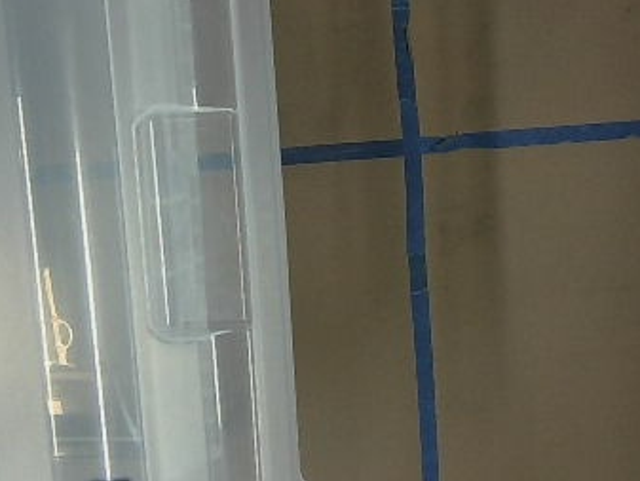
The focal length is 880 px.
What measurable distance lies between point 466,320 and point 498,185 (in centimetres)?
8.0

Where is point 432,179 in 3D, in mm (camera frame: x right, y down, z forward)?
(63, -34, 495)

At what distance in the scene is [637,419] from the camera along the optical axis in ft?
1.71

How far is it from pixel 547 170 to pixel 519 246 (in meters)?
0.05

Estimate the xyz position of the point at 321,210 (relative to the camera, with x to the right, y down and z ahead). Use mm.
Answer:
(1, -17, 501)

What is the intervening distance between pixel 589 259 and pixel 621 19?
13.4 centimetres

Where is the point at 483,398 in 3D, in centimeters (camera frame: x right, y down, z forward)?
(9.5, 9.1, 52.2)

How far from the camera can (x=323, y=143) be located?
49.3 centimetres

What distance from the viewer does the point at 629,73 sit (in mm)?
479

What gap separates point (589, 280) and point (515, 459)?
11.5 cm

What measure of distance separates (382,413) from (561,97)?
0.684 ft

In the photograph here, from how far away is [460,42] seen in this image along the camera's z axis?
18.83 inches

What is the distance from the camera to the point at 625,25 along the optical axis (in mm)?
474

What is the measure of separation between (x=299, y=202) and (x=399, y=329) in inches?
3.70

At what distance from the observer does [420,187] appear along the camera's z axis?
0.50 m

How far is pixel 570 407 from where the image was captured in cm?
52.1

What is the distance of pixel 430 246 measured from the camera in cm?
50.3

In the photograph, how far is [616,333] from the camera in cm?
51.1
